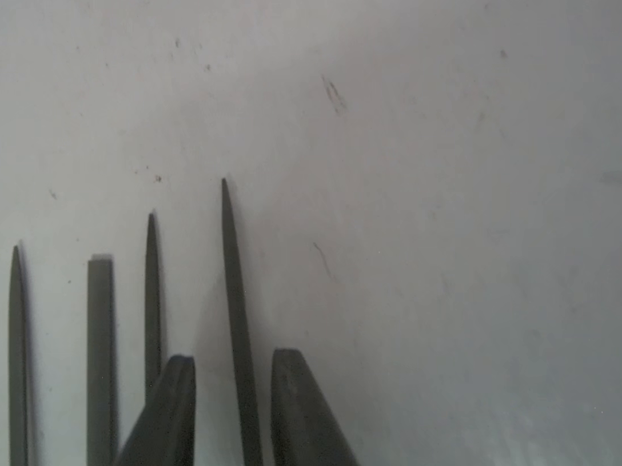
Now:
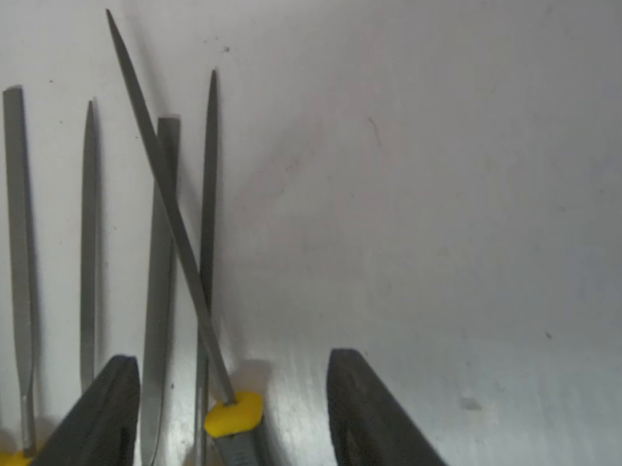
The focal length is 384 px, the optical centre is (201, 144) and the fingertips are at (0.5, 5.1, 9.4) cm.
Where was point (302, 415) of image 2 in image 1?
out of view
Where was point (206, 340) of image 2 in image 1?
out of view
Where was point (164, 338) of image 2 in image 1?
out of view
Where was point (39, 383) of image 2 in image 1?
out of view
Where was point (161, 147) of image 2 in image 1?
[94, 295]
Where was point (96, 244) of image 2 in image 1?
[28, 413]
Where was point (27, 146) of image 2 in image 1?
out of view
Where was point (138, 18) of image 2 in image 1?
[65, 152]
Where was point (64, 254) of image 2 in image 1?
out of view
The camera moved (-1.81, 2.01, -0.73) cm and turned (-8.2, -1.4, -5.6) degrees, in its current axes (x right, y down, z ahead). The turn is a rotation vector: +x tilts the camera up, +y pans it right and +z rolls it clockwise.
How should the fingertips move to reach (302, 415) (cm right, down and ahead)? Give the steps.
Same point in image 1: out of view, so can't triangulate
Estimated depth ≈ 11.0 cm
Right of the camera ≈ 2.9 cm
Down from the camera ≈ 7.2 cm
Offset = (right, down, depth) - fingertips = (2.9, 7.2, 11.0) - (0.5, 5.1, 9.4) = (2.4, 2.1, 1.6) cm
If I closed now, would that point be between the fingertips? no
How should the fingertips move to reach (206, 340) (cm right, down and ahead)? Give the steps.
Same point in image 1: out of view, so can't triangulate
Estimated depth ≈ 11.5 cm
Right of the camera ≈ 0.1 cm
Down from the camera ≈ 5.5 cm
Offset = (right, down, depth) - fingertips = (0.1, 5.5, 11.5) - (0.5, 5.1, 9.4) = (-0.4, 0.4, 2.1) cm
If I closed now, would that point be between the fingertips? no
